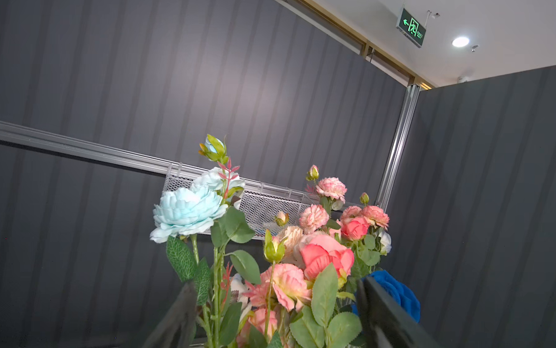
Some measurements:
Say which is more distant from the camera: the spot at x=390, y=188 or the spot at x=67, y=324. The spot at x=390, y=188
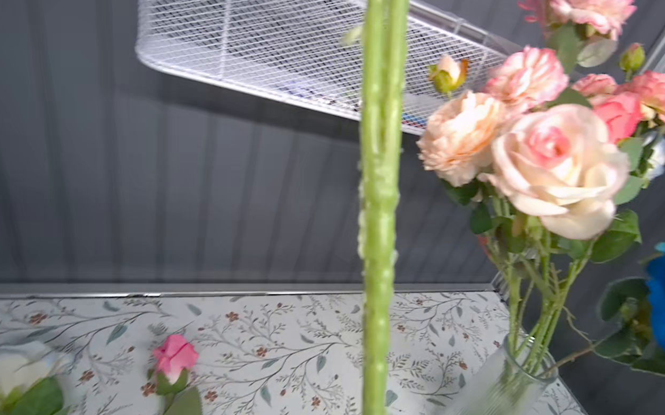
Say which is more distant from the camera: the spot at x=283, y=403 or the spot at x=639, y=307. The spot at x=283, y=403
